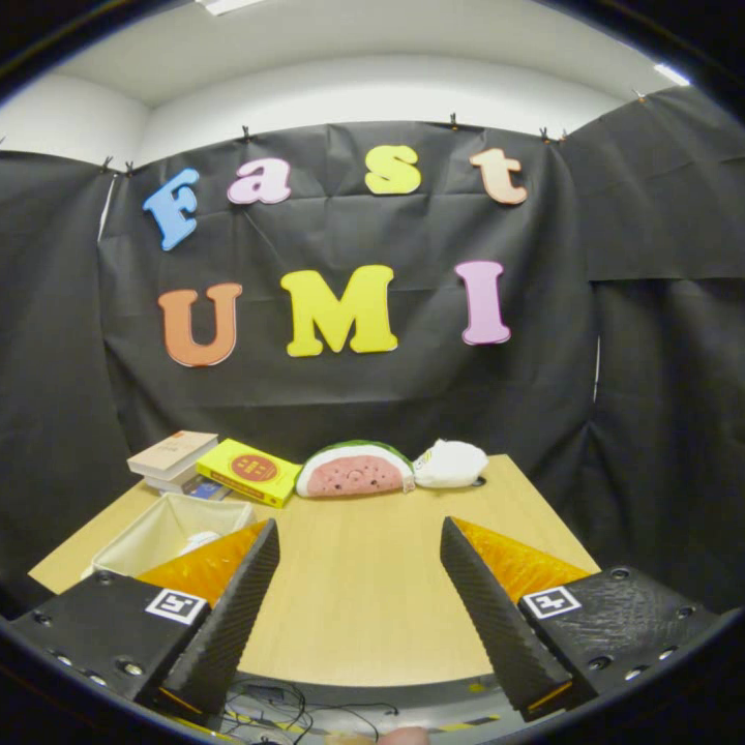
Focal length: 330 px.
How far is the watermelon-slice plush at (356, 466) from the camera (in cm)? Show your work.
Actual span ~ 28.1 cm
Edges: (300, 471), (411, 463)
Span in the image = sqrt((411 - 300)**2 + (471 - 463)**2) = 111 px
Depth = focal length * actual span / span in the image = 330 * 28.1 / 111 = 83.5 cm
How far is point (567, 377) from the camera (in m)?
1.034
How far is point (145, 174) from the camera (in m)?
0.939
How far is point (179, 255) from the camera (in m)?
1.055
